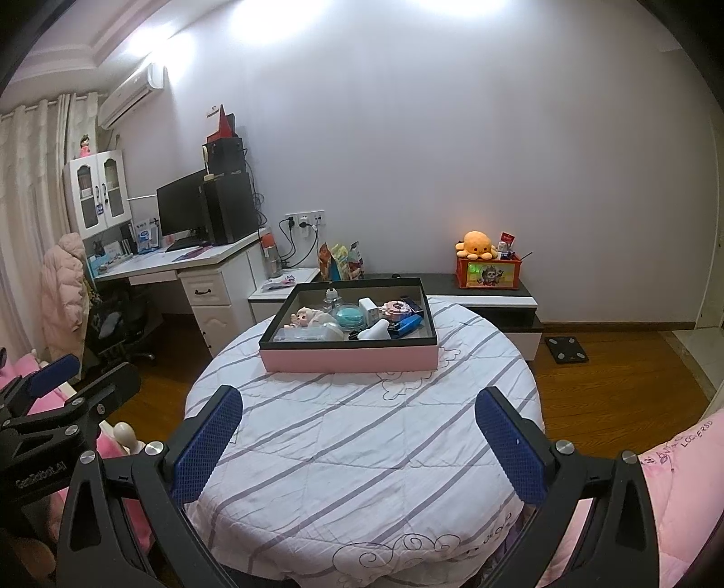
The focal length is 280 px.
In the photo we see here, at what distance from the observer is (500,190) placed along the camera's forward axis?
1.251 m

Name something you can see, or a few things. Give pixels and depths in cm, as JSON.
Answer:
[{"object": "doll", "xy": [306, 317], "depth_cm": 51.9}, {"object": "striped white cloth", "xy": [353, 452], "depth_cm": 29.9}, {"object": "teal round case", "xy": [349, 315], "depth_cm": 52.5}]

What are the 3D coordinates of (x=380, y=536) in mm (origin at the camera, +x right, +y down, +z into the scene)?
(23, 216, 203)

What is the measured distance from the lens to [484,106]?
1048mm

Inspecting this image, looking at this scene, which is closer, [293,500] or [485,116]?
[293,500]

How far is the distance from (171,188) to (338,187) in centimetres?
114.1

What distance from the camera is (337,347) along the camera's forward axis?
413 millimetres

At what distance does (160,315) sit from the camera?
222.8 cm

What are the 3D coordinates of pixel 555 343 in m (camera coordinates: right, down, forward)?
(1.243, 0.206, 1.418)

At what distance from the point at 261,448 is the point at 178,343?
2.062m

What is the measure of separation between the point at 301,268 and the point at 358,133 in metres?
0.870

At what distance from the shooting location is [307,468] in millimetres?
282

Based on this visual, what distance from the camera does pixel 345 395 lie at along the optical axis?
388 mm

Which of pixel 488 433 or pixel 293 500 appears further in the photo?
pixel 293 500

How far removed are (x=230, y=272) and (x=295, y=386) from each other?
41.74 inches

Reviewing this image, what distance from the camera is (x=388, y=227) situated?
1484 mm

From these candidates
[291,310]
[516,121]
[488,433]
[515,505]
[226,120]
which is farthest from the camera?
[226,120]

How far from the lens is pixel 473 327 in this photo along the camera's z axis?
0.497 metres
